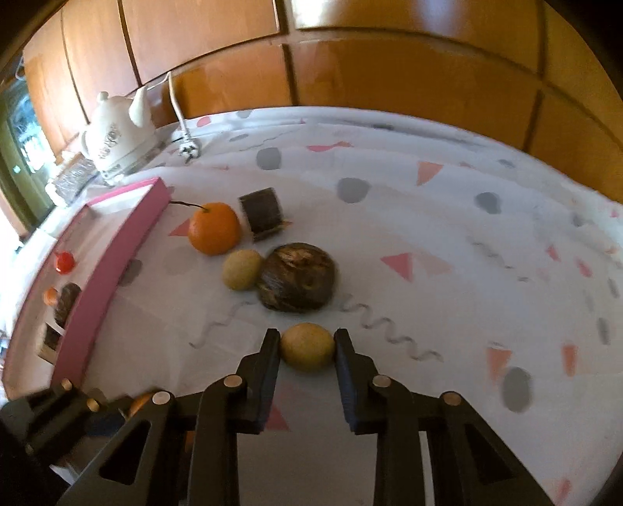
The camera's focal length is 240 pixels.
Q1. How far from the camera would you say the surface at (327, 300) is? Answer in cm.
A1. Somewhere near 13.3 cm.

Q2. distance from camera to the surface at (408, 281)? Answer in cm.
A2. Roughly 14.5 cm.

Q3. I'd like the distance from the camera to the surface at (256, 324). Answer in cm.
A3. I'd estimate 13.6 cm.

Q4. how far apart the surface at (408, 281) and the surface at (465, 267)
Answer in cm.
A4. ~4.9 cm

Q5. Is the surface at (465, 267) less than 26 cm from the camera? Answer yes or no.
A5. Yes

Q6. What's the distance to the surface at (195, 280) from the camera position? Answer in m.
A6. Roughly 0.159 m.

